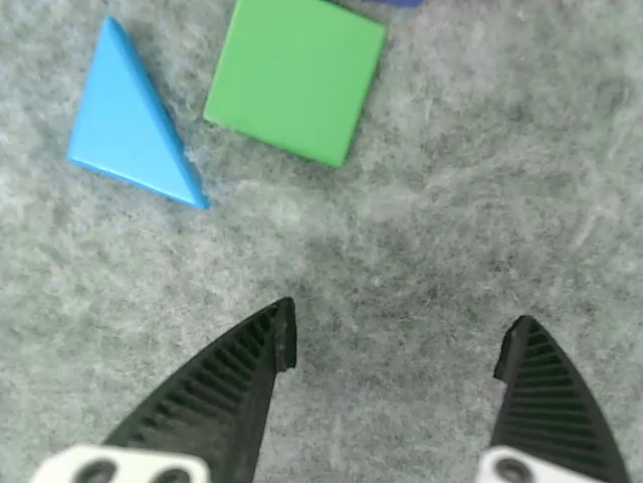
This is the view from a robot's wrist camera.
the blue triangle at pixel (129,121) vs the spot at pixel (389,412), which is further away The spot at pixel (389,412) is further.
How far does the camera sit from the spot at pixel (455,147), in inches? Roughly 4.8 in.
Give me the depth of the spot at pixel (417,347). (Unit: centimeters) Its depth is about 13.1 cm.
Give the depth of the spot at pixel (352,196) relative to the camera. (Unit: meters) The depth is 0.122 m.
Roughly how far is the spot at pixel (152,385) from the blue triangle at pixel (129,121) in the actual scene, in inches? I get 2.8 in.
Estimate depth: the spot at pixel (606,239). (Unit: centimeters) Close to 13.2 cm.
